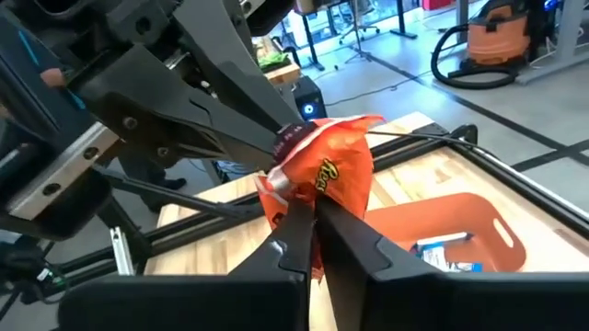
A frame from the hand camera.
0.61 m — is pixel (x=466, y=254) closer than that to the camera? Answer in JSON.
Answer:
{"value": true}
From where this photo was taken, how far away is pixel (x=43, y=229) (m)? Answer in JSON.
Answer:
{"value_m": 0.13}
what is distance of pixel (x=329, y=15) to the camera
Give it in m. Answer in JSON.
Answer:
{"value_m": 4.34}
Checking: how far is pixel (x=554, y=176) from my camera right now (m)? Answer in JSON.
Answer:
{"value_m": 1.50}
camera to pixel (x=416, y=228) distance pls
Give it in m. Answer in JSON.
Answer:
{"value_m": 0.48}
How much more distant than pixel (x=200, y=184) is pixel (x=385, y=70) (m)? Answer in JSON.
Answer:
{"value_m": 1.06}
What's the spatial distance between pixel (x=329, y=15) and pixel (x=385, y=70) (m)? Answer in JSON.
Answer:
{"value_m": 1.54}
